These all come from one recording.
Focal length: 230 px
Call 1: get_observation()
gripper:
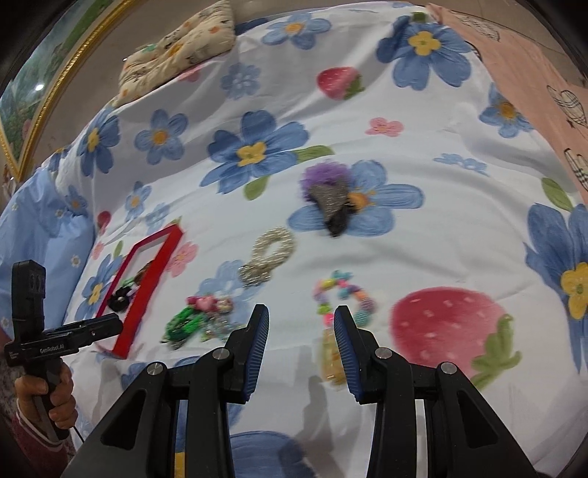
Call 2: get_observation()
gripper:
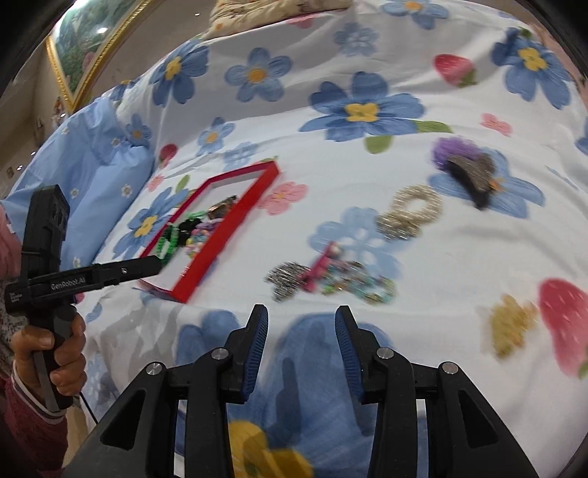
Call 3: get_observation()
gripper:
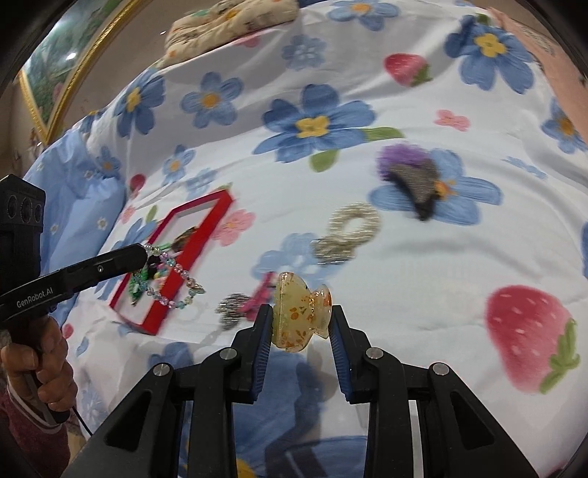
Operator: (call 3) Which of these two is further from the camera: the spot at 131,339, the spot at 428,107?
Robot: spot at 428,107
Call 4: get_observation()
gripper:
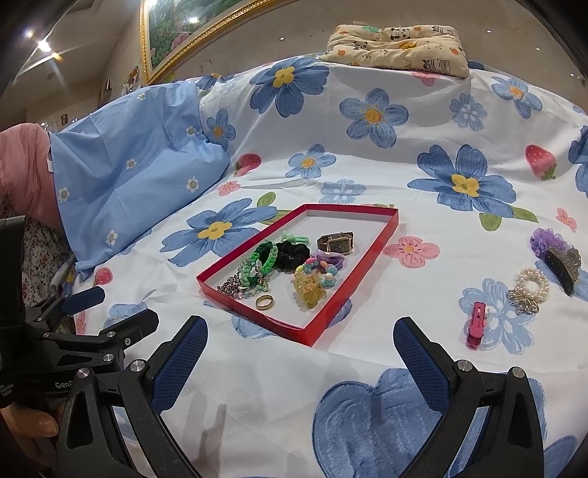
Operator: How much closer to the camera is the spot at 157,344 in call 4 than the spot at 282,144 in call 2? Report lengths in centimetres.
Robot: 27.6
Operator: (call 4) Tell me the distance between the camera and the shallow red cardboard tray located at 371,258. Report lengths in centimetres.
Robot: 28.8
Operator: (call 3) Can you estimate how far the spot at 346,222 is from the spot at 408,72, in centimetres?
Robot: 44.0
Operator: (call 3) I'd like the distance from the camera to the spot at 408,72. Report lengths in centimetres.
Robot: 35.5
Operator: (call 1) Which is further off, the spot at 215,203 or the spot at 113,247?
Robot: spot at 113,247
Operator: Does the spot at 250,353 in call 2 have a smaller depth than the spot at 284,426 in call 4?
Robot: Yes
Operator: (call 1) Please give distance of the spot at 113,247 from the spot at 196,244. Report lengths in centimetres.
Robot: 47.0
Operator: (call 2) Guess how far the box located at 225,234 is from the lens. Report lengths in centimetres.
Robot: 30.5
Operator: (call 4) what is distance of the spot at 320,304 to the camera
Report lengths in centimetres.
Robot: 25.4
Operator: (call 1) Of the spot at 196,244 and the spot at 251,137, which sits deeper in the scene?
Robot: spot at 251,137
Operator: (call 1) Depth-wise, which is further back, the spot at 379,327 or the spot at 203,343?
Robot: spot at 203,343
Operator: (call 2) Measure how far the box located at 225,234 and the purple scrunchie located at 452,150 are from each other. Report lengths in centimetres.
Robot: 34.6
